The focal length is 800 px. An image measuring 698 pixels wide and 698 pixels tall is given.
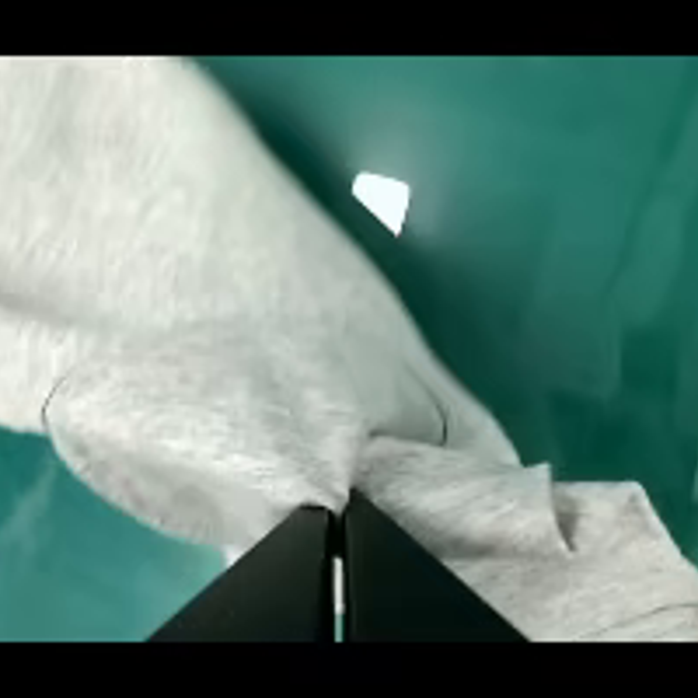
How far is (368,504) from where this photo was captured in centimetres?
15.6

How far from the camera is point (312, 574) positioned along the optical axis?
0.402 ft

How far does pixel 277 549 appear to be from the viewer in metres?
0.132

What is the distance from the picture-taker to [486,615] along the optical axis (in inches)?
4.39

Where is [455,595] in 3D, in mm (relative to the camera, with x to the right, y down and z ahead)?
(16, 36, 117)

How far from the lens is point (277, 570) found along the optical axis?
0.124 m

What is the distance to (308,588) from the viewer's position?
0.386ft

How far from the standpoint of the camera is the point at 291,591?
0.116 m

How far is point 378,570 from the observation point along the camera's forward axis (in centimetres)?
12.6

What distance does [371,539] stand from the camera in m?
0.139
